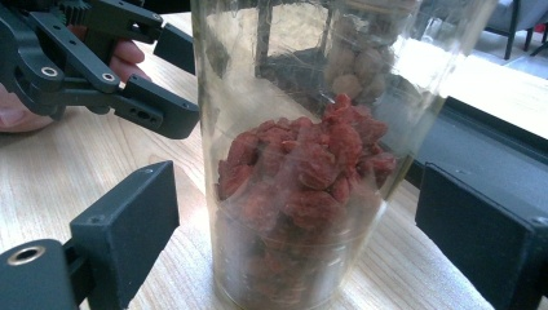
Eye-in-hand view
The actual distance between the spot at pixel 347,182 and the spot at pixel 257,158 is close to 1in.
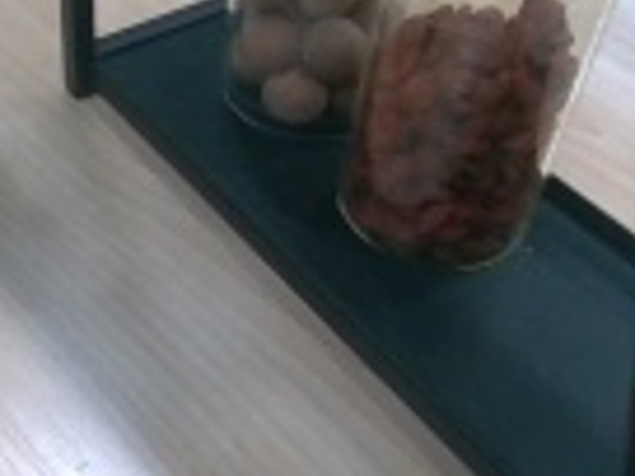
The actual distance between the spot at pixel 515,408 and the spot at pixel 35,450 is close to 5in.
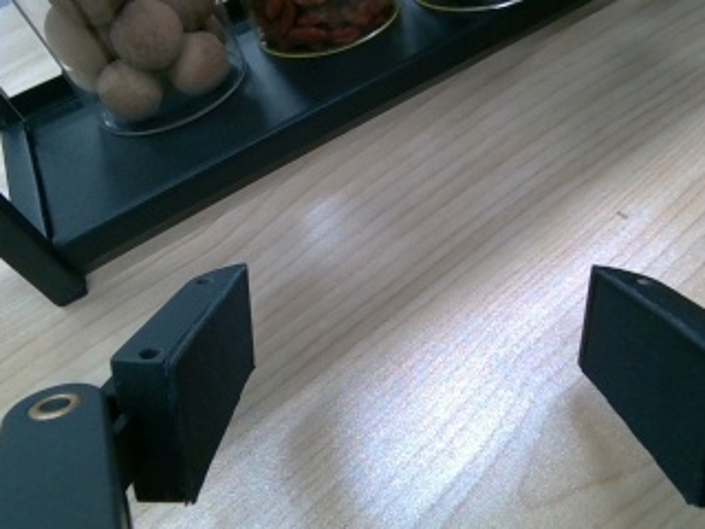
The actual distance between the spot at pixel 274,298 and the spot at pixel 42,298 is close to 5in.
